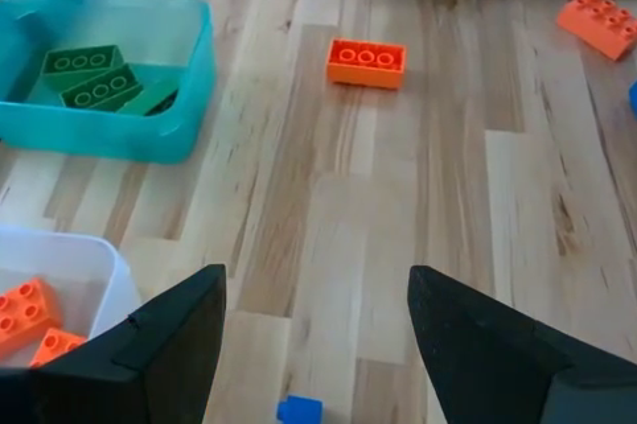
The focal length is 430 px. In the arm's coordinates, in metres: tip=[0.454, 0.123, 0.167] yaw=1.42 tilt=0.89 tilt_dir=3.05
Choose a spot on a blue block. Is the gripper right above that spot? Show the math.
Blue block: at (296, 419)
Spot straight below the gripper: (327, 391)
Error right in the image ~ -0.017 m
Error up in the image ~ -0.019 m
Image right, in the arm's axes = (cos(yaw), sin(yaw)) = (cos(1.42), sin(1.42)) = (0.150, 0.989)
Image up, in the arm's axes = (-sin(yaw), cos(yaw)) = (-0.989, 0.150)
Move = error right * image right + error up * image up = -0.017 * (0.150, 0.989) + (-0.019) * (-0.989, 0.150) = (0.016, -0.020) m
New position = tip + move = (0.454, 0.123) + (0.016, -0.020) = (0.470, 0.103) m
Length of the move = sqrt(0.016**2 + (-0.020)**2) = 0.026 m
Lined up (within 0.02 m)? 0.026 >= 0.02, so no
